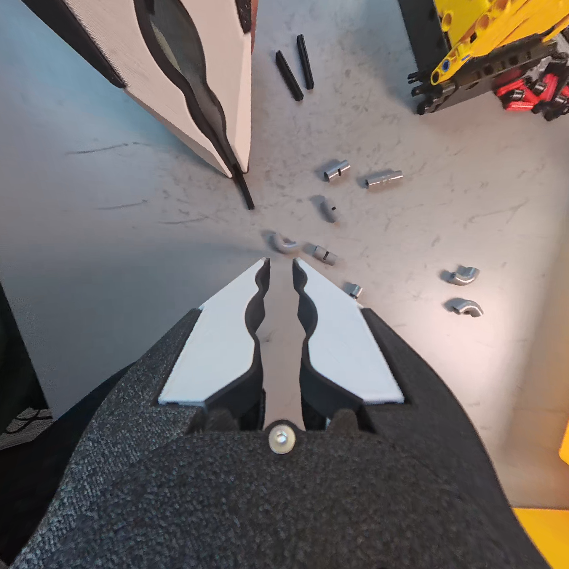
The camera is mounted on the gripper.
| more remote of pixel (446, 153) and pixel (181, 355) | pixel (446, 153) |
| 3D dist the small grey curved elbow connector near (283, 244) to pixel (252, 152) (meters) | 0.07 |
| estimated depth of the small grey curved elbow connector near (283, 244) (meters) | 0.16 |
| depth of pixel (413, 196) (meters) | 0.17 |
| distant one of pixel (252, 152), pixel (140, 383) | pixel (252, 152) |
| closer: pixel (113, 255) or pixel (211, 94) | pixel (211, 94) |
| real distance pixel (211, 94) to pixel (140, 383) (meters) | 0.13 |
